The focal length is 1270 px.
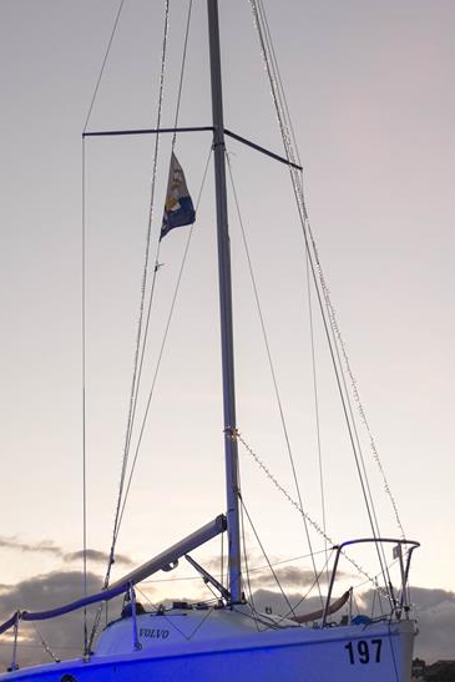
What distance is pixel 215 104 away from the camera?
18780 millimetres

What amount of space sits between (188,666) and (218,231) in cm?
634

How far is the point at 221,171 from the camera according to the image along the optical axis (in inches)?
721

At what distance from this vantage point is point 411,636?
13467 millimetres

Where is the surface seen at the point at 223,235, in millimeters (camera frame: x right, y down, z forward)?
(-45, -1519, 18267)

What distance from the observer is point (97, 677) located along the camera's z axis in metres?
16.4

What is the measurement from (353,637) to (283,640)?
868mm

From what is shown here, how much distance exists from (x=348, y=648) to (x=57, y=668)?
5.60m

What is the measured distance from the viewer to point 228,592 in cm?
1662

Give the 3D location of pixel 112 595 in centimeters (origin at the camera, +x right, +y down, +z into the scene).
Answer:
(-157, 352, 1777)

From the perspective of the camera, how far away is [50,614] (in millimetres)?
20031

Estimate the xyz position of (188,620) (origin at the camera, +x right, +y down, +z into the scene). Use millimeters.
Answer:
(-464, 3414, 15649)

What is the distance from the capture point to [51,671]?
17.7 metres

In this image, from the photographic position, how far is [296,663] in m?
13.7

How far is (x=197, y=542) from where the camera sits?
1771cm
